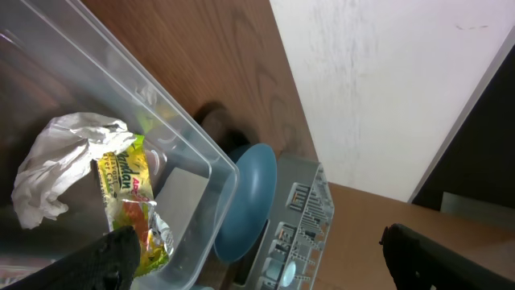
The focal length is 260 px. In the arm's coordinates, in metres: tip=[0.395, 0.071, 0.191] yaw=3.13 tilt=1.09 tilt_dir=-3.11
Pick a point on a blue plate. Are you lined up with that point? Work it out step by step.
Blue plate: at (254, 158)
Going straight down, the gripper lands at: (1, 136)
Offset right in the picture ~ 0.310 m
Offset up in the picture ~ -0.145 m
Picture right, in the arm's axes = (cos(yaw), sin(yaw)) = (cos(3.13), sin(3.13)) = (-1.000, 0.012)
Picture up, in the arm's axes = (-sin(yaw), cos(yaw)) = (-0.012, -1.000)
Move = offset right * picture right + offset up * picture up = 0.310 * (-1.000, 0.012) + (-0.145) * (-0.012, -1.000) = (-0.308, 0.149) m
Target = tip + move = (0.395, 0.071) + (-0.308, 0.149) = (0.087, 0.220) m
Length of the move = sqrt((-0.308)**2 + 0.149**2) = 0.342 m
Lined up (within 0.02 m)? 0.342 >= 0.02, so no
